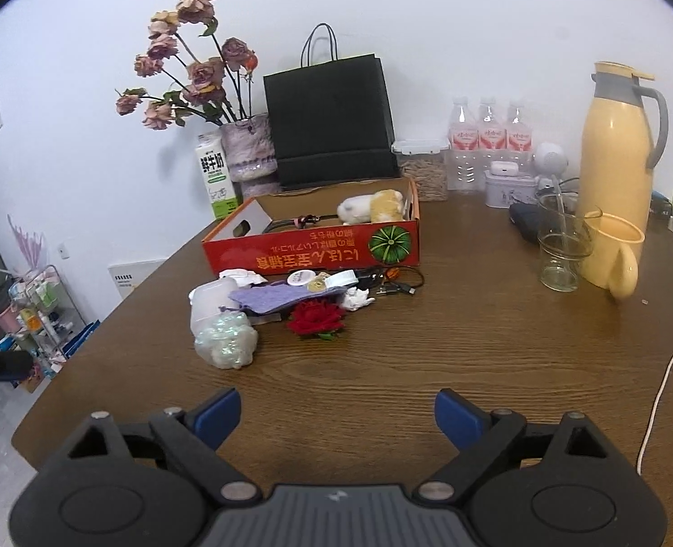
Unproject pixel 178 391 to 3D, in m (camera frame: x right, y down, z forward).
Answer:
(-0.173, 0.124, 0.320)

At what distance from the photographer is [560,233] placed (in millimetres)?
358

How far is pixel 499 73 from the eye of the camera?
0.569 m

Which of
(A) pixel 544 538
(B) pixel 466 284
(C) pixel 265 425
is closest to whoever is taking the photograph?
(A) pixel 544 538

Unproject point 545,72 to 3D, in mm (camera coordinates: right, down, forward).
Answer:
(443, -453, 529)

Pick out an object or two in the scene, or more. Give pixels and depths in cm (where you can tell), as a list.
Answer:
- yellow thermos (619, 167)
- black cable (393, 280)
- plush toy (376, 207): 55.4 cm
- red cardboard box (312, 253): 46.8 cm
- pearly bath puff (226, 339): 32.5 cm
- purple cloth (275, 296)

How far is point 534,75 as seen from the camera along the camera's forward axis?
0.542 metres

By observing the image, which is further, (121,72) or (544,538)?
(121,72)

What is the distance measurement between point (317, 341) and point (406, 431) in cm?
14.6

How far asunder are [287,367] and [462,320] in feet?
0.631

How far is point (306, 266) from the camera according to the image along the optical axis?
18.95 inches

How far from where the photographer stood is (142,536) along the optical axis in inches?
1.35

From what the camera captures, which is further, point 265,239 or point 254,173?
point 254,173

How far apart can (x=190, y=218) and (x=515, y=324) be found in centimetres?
96.2

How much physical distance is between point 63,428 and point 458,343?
0.483 metres

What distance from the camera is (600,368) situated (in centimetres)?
24.3

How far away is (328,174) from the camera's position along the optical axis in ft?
2.284

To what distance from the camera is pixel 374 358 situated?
1.047 feet
